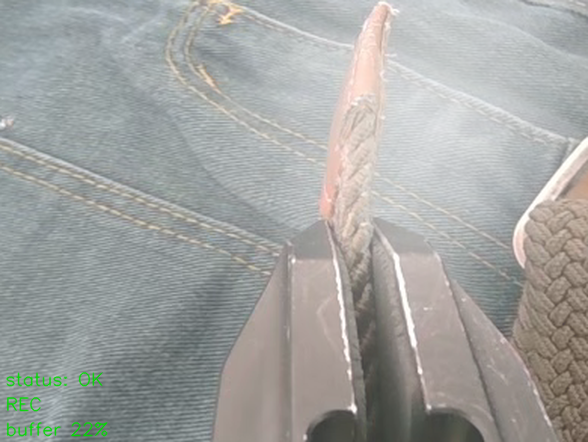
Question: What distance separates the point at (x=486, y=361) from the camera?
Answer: 6.6 centimetres.

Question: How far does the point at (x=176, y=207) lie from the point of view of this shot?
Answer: 16.8 centimetres.

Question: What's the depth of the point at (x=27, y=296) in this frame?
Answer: 16.1 centimetres.

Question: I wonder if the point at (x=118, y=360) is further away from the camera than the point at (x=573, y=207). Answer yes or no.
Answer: Yes.

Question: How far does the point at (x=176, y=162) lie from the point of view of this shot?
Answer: 17.4 centimetres.

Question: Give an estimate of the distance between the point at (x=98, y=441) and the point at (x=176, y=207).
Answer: 6.3 centimetres.

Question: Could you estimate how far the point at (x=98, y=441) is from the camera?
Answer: 14.0 centimetres.

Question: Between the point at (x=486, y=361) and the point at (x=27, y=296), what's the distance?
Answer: 13.2 centimetres.

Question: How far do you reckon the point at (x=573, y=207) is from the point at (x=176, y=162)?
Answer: 10.6 centimetres.

